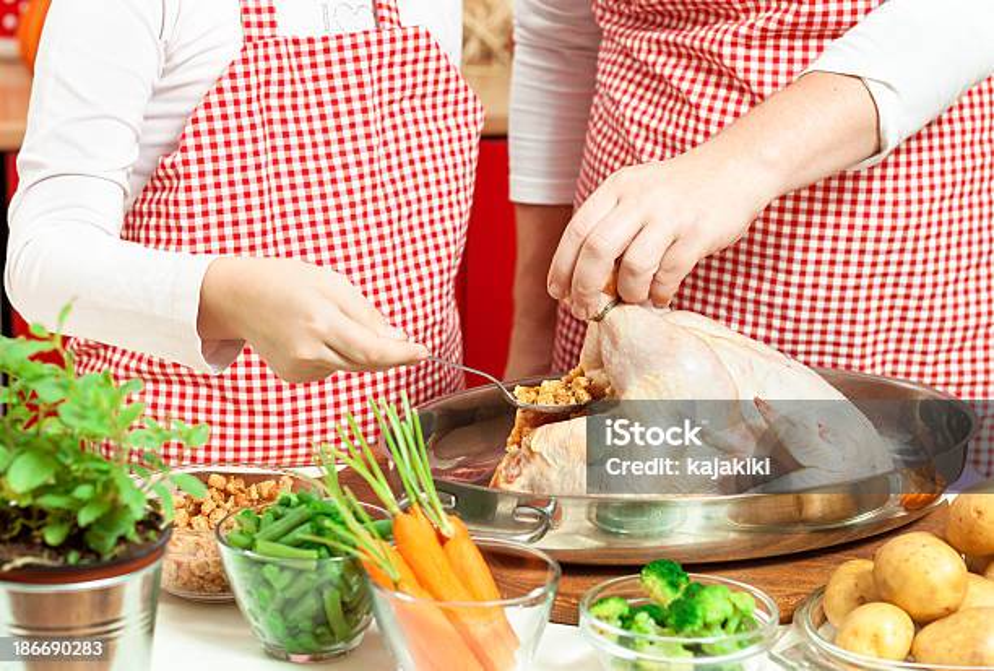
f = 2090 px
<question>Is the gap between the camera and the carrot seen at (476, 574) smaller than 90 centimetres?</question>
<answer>Nope.</answer>
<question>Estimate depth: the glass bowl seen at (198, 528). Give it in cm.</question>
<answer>I'd say 150.0 centimetres.</answer>
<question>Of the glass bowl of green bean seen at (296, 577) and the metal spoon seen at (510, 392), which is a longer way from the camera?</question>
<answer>The metal spoon.</answer>
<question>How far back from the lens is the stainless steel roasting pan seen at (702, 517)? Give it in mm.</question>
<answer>It's about 1504 millimetres away.</answer>
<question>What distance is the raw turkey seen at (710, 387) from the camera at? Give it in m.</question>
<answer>1.614 metres from the camera.</answer>
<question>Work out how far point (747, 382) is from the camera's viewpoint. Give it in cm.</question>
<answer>Roughly 163.3 centimetres.</answer>
